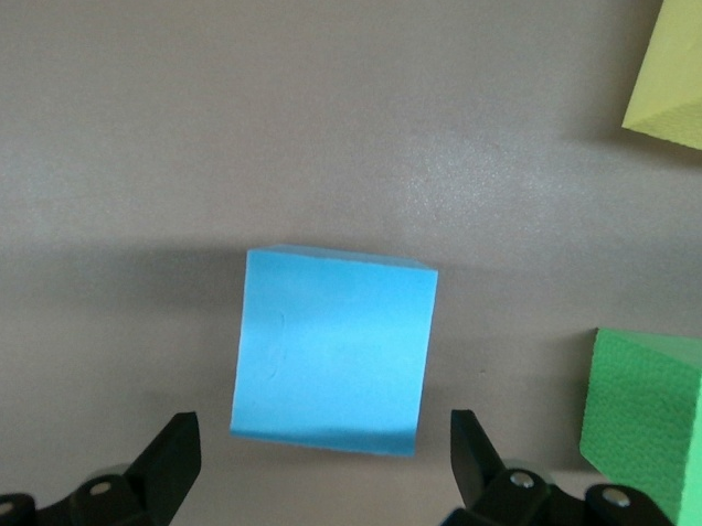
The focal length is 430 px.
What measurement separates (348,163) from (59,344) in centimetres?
15.3

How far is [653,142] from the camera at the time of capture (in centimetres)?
18.3

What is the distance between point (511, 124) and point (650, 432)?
0.132 m

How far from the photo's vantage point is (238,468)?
19.6 centimetres

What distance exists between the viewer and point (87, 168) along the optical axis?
185mm

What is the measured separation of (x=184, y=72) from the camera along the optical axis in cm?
18.2

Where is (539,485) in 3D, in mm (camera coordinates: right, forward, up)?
(45, 101, -54)

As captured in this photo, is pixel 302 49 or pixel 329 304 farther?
pixel 302 49

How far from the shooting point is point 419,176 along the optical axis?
18.5 cm

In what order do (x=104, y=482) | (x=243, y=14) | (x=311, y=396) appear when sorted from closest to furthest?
(x=104, y=482), (x=311, y=396), (x=243, y=14)

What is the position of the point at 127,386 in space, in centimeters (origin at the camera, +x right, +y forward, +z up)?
(-10.1, 19.3, -5.6)

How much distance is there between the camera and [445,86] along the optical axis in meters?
0.182

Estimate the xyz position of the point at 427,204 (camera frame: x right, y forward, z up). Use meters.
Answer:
(0.033, 0.186, 0.025)

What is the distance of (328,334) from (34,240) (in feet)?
0.489

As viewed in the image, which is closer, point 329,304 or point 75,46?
point 329,304

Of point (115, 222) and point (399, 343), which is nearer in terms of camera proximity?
point (399, 343)

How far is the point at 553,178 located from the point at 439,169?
0.050 metres

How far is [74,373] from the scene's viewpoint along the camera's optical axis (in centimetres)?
19.2

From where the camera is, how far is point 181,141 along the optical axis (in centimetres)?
18.4

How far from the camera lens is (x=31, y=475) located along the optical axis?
19.6 cm

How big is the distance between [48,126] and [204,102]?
0.069 m

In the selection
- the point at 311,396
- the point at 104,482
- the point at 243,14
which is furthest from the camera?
the point at 243,14

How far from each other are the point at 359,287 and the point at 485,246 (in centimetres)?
8.4
